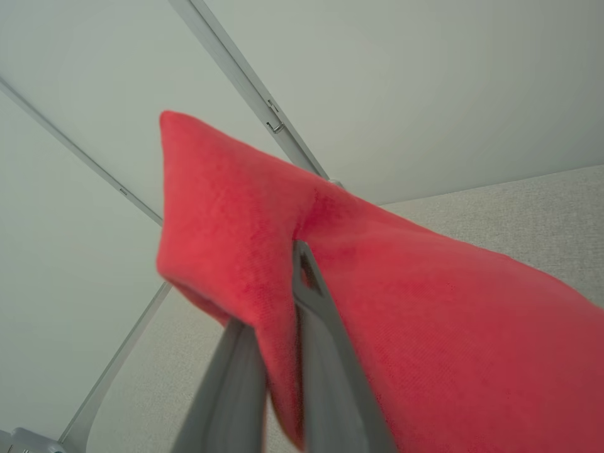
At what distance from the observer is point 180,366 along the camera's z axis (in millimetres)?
415

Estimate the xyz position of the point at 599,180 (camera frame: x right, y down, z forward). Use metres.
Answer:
(0.261, -0.040, 0.285)

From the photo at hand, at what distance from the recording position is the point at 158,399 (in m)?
0.398

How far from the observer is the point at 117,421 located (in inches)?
16.70

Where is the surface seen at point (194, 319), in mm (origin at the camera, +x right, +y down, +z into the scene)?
(-168, 146, 472)

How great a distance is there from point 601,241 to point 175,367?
47.5cm

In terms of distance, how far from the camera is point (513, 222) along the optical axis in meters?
0.298

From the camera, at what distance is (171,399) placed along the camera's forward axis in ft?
1.259

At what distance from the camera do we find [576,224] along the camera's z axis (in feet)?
0.876

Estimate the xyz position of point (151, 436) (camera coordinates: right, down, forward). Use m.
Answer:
(-0.185, 0.261, 0.365)

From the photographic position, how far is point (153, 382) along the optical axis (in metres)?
0.428

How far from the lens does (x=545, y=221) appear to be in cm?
28.3

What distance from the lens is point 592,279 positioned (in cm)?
23.3
